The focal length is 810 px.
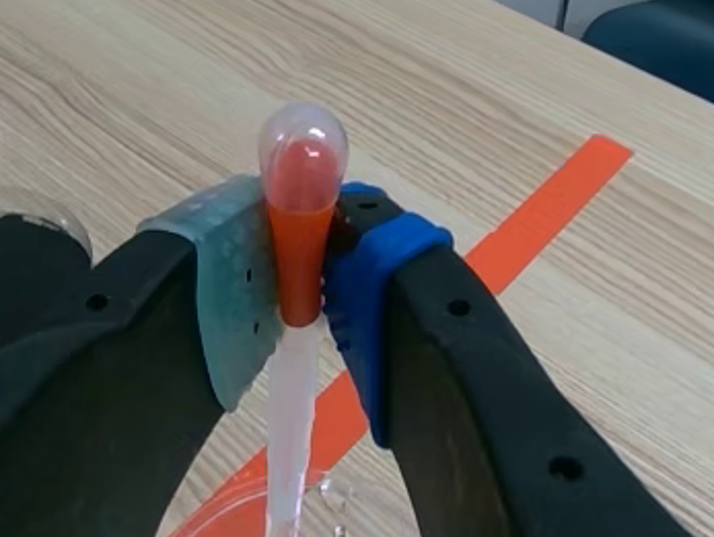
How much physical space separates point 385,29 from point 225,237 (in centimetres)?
33.8

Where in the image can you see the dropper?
(289,424)

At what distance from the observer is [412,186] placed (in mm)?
340

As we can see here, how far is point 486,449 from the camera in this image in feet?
0.227

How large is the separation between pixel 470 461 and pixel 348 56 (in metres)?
0.349

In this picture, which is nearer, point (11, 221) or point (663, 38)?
point (11, 221)

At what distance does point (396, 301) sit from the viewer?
95 millimetres

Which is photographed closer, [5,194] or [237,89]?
[5,194]

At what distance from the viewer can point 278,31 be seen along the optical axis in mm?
409

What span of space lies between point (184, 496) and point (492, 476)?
0.644 ft

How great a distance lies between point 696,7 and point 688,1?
13mm

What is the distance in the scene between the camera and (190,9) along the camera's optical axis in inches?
16.45

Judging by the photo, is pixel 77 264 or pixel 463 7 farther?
pixel 463 7

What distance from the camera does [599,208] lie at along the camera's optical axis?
0.339m

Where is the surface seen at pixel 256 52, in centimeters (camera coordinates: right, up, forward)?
(-5.0, 10.8, 39.6)

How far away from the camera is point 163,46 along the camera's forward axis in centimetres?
39.4

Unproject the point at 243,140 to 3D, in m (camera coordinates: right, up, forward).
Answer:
(-0.050, 0.056, 0.352)

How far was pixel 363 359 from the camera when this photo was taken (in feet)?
0.347
